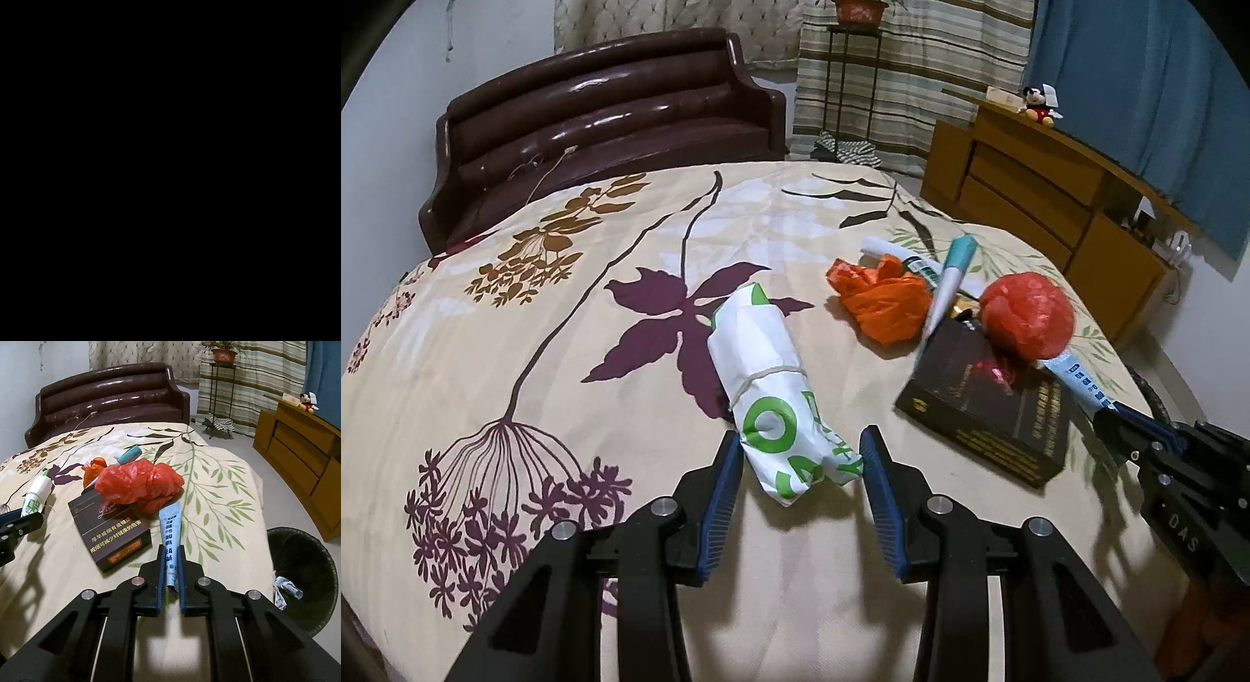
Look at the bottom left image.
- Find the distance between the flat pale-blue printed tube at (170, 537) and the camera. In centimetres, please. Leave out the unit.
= 12.5
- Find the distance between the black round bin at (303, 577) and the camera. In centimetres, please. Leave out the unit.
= 27.1
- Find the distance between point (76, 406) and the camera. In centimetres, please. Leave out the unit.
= 145.9
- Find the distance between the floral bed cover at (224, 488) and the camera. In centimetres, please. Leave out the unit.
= 19.7
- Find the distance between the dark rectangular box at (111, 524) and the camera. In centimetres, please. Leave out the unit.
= 13.7
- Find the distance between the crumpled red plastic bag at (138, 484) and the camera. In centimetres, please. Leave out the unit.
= 13.1
